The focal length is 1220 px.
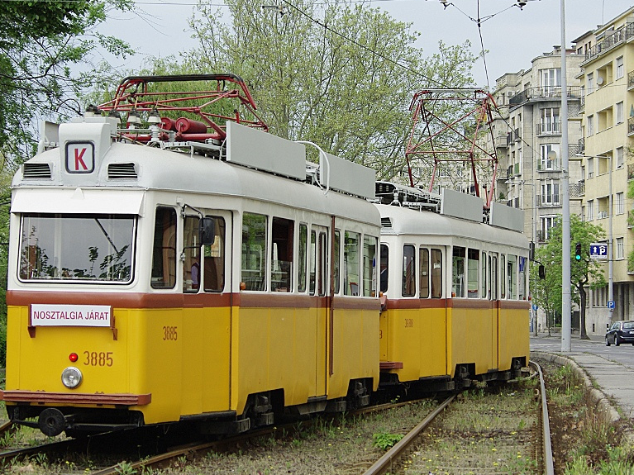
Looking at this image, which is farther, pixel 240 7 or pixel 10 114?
pixel 240 7

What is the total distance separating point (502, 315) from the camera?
22380 millimetres

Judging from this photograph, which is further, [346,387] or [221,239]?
[346,387]

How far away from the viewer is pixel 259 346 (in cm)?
1252

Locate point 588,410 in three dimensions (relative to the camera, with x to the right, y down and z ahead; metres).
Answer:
(3.61, 2.31, 16.08)

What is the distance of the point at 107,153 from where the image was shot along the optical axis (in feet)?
37.3

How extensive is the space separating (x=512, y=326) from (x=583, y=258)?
1716cm

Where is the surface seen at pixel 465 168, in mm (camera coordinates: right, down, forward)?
(3699, -1727, 30150)

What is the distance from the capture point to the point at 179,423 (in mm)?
12788

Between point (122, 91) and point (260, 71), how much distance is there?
25.1 metres

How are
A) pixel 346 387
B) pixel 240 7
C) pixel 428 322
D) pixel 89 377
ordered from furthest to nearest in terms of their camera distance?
pixel 240 7 → pixel 428 322 → pixel 346 387 → pixel 89 377

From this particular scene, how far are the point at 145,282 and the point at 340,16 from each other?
1210 inches

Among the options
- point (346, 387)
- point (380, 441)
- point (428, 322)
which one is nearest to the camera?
point (380, 441)

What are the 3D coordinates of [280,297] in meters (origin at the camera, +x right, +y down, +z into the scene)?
(-0.39, 0.65, 13.13)

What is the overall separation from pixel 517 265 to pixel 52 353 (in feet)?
47.0

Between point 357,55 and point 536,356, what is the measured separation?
11444mm

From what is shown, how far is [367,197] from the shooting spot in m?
16.5

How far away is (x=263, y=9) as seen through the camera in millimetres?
40383

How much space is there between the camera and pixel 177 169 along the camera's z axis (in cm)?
1147

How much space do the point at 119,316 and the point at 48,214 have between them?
1251 mm

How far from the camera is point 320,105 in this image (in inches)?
1585

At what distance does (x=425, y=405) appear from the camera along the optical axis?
18.7 metres
